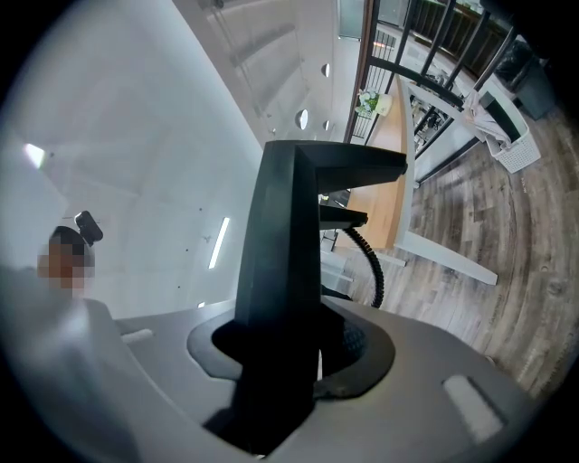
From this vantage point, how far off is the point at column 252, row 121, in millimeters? 1513
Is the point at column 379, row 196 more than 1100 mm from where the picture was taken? nope
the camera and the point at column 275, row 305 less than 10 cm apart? yep
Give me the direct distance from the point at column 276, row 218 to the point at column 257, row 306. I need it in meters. 0.050
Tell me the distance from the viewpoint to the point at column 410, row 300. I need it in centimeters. 83.3
